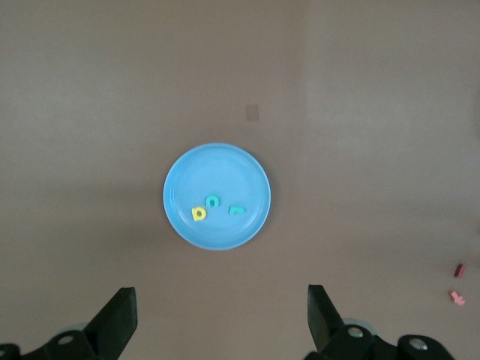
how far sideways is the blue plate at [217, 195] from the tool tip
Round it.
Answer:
Taken left-right from the claw, the blue plate is located 4 centimetres left.
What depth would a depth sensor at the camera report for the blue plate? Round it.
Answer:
The range from the camera to the blue plate is 56 centimetres.
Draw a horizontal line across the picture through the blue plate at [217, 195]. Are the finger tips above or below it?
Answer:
The finger tips appear below the blue plate at [217, 195] in the picture.
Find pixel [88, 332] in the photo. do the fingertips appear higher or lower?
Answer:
In the photo, the fingertips appear higher than pixel [88, 332].
